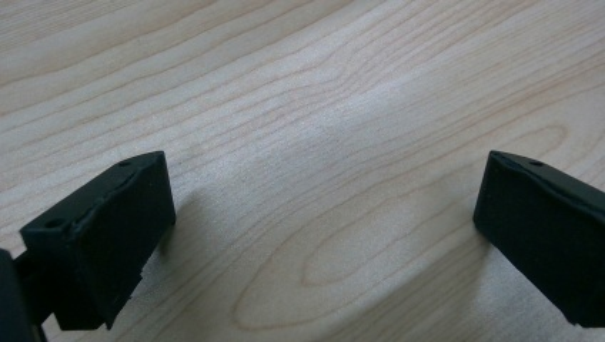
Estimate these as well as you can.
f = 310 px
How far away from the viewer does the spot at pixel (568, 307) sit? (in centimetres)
Close to 6.2 cm.
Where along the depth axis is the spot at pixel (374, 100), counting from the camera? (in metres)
Roughly 0.114 m from the viewpoint.
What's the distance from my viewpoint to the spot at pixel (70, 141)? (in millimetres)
I'd estimate 105 mm.
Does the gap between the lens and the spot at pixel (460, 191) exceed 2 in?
yes
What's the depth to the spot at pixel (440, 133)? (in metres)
Its depth is about 0.109 m.
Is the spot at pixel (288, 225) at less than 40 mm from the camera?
no
